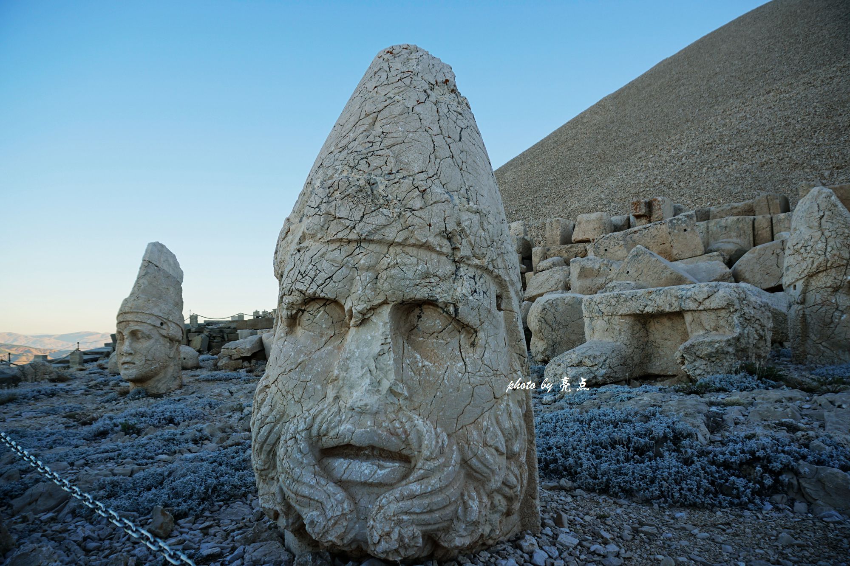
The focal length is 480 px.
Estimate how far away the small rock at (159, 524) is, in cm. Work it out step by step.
Opposite edges: (165, 509), (153, 534)
Physical span ≈ 13.9 cm
Span in the image = √((165 - 153)² + (534 - 509)²) = 28 px
Depth = focal length · physical span / span in the image = 480 · 13.9 / 28 = 238.3 cm
